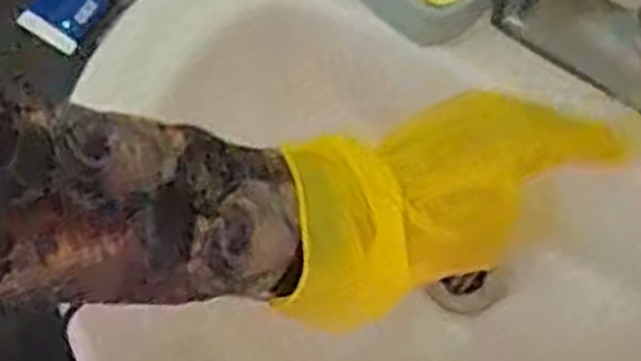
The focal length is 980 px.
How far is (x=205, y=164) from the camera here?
395mm

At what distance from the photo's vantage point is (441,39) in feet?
1.975

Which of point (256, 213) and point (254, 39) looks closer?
point (256, 213)

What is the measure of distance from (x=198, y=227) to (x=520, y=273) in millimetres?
336

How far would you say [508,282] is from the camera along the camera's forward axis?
2.221 feet

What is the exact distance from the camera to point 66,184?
35.5 cm

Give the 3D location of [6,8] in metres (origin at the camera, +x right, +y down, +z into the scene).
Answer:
(-0.200, -0.110, 0.607)

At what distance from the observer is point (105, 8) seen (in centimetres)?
60.5

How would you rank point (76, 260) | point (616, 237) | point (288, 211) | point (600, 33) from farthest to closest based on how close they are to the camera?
point (616, 237) → point (600, 33) → point (288, 211) → point (76, 260)

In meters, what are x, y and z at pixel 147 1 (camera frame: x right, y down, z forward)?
(-0.108, -0.111, 0.600)

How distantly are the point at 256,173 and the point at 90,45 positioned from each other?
0.236m

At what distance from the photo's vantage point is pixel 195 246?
39.2 centimetres

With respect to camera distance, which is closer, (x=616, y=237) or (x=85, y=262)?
(x=85, y=262)

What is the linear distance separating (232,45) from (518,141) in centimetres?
20.9

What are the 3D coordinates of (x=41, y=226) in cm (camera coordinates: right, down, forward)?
(-10.3, 1.7, 35.5)

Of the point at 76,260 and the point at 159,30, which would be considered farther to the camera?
the point at 159,30

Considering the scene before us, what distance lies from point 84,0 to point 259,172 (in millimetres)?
253

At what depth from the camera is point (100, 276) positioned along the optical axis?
0.383m

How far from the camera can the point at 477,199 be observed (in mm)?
448

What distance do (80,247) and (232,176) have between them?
0.233ft

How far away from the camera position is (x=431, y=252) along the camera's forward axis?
44.3cm

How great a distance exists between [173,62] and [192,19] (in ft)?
0.094

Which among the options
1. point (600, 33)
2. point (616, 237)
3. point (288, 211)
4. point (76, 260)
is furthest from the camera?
point (616, 237)
